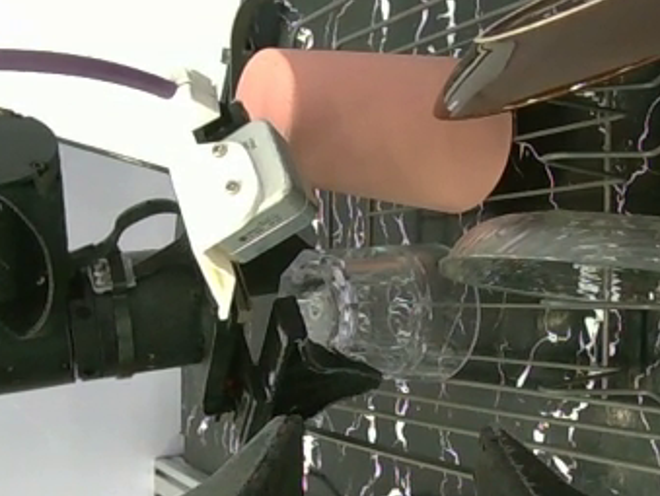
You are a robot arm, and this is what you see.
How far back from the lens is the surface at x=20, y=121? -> 303 mm
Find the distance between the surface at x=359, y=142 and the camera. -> 376 mm
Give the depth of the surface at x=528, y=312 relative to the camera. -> 428 mm
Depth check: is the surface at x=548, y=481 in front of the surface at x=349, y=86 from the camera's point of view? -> Yes
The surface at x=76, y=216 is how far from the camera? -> 844 mm
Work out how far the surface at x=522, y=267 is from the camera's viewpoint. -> 254 mm
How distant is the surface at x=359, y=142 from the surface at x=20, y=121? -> 149 mm
